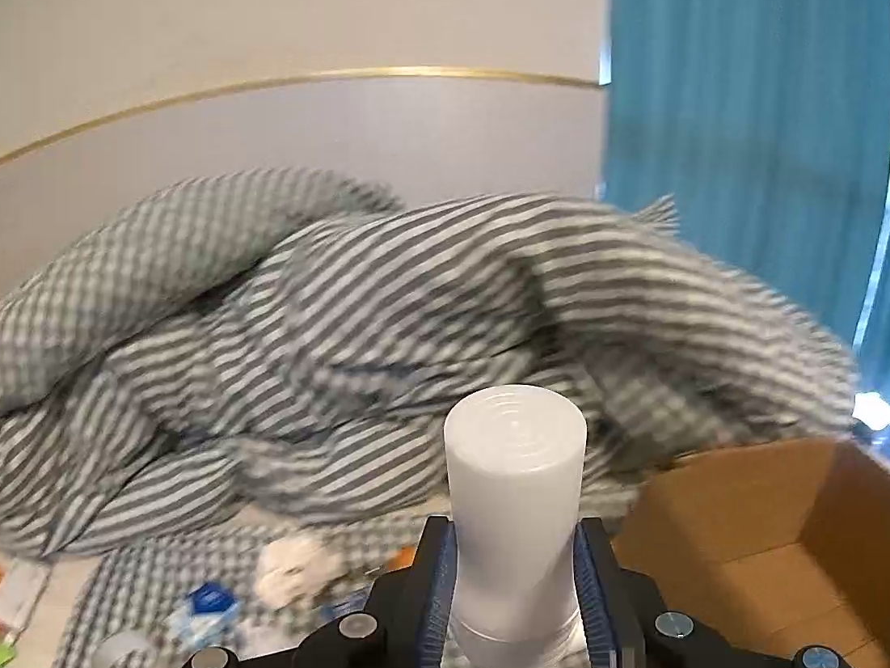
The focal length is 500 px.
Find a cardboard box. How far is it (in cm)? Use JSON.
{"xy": [789, 547], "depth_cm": 49.5}
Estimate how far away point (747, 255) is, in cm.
168.1
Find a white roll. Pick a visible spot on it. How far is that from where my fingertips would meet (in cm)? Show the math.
Where the fingertips would meet: at (511, 536), depth ~ 13.1 cm
White roll: at (515, 441), depth ~ 10.6 cm
Forward = object depth - fingertip depth = 10.6 - 13.1 = -2.5 cm
Right of the fingertips ~ 0.1 cm
Down from the fingertips ~ -2.7 cm
Straight-line distance = sqrt(forward**2 + right**2 + down**2) = sqrt((-2.5)**2 + 0.1**2 + (-2.7)**2) = 3.7 cm
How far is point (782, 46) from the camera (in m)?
1.253
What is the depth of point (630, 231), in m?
0.433
